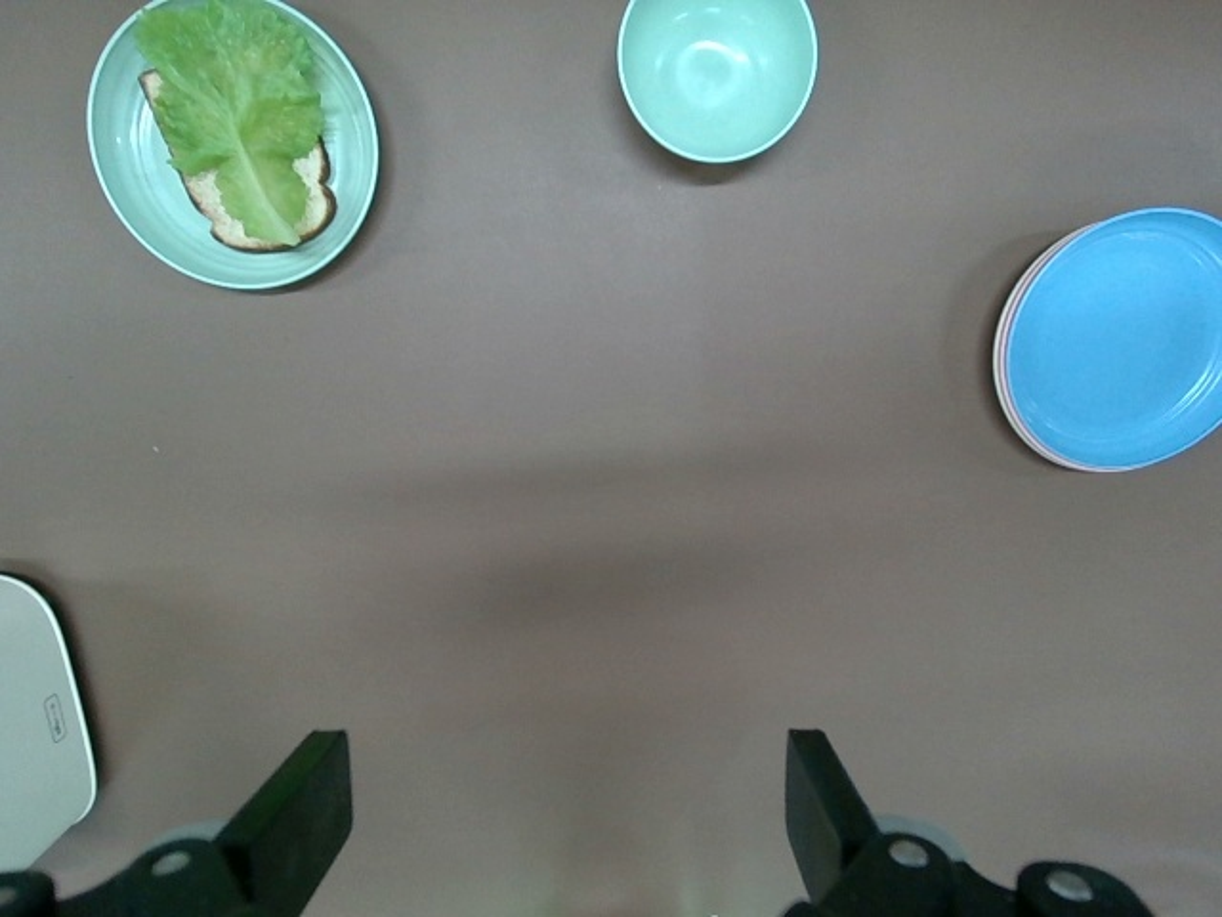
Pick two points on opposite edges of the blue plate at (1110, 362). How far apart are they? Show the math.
Actual span ≈ 19.4 cm
Edge pixels: (1109, 220), (1109, 469)
Span in pixels = 469 − 220 = 249 px
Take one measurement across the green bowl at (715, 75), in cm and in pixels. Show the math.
Actual span ≈ 13.1 cm
Edge pixels: (621, 81), (814, 81)
Span in pixels = 814 − 621 = 193 px
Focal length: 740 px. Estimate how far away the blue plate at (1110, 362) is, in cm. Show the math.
Depth = focal length × actual span ÷ span in pixels = 740 × 19.4 ÷ 249 = 57.7 cm
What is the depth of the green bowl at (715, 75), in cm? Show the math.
Depth = focal length × actual span ÷ span in pixels = 740 × 13.1 ÷ 193 = 50.2 cm
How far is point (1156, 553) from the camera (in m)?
0.633
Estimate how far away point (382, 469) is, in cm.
59.4
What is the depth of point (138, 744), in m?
0.637
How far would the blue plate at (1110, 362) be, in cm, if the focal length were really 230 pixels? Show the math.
Depth = focal length × actual span ÷ span in pixels = 230 × 19.4 ÷ 249 = 17.9 cm
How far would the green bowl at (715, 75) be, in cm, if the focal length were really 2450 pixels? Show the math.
Depth = focal length × actual span ÷ span in pixels = 2450 × 13.1 ÷ 193 = 166.3 cm
